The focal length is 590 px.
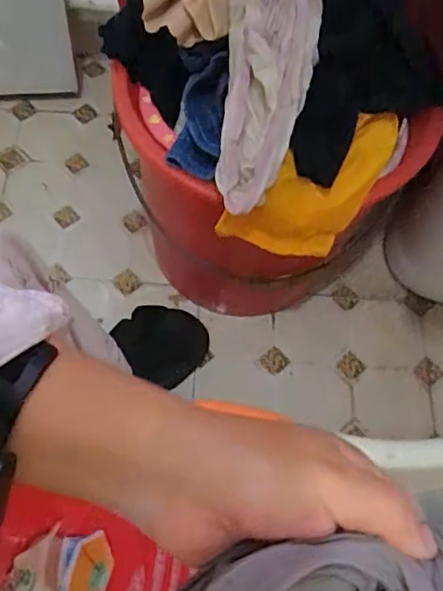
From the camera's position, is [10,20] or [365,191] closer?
[365,191]

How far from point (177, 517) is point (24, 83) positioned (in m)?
0.838

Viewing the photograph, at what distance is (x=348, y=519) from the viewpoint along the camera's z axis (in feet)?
0.718

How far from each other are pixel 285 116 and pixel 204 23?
95mm

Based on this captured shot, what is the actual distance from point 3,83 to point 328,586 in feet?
2.918

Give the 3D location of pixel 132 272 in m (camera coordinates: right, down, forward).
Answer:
(-0.124, -0.032, 0.801)

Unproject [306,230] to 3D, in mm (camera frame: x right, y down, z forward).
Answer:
(74, -58, 531)

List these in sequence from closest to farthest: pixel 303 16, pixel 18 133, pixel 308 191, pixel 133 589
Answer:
pixel 133 589, pixel 303 16, pixel 308 191, pixel 18 133

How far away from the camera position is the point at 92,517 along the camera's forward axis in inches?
16.14

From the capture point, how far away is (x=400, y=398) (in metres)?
0.773

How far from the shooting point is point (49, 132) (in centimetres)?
89.7

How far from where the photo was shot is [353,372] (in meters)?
0.784

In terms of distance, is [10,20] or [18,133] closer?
[10,20]

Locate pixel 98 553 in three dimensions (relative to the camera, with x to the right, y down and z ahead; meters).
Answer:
(-0.088, 0.184, 0.410)

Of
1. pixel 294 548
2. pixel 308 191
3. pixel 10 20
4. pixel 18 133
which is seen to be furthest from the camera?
pixel 18 133

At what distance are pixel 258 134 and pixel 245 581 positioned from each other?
0.329 m

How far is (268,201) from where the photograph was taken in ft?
1.642

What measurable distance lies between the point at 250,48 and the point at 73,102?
0.593m

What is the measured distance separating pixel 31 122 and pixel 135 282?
0.332m

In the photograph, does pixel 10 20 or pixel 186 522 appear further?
pixel 10 20

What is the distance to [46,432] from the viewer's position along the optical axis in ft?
0.758

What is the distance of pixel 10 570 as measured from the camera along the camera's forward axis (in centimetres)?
37.9

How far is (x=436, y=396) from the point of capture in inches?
30.61
